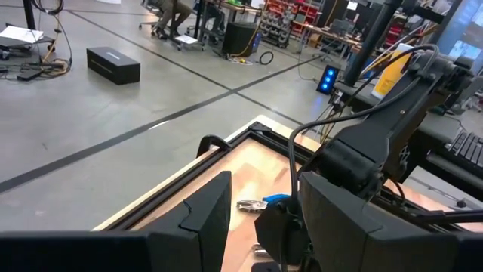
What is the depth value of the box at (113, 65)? 257.8 centimetres
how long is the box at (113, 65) 64.2 centimetres
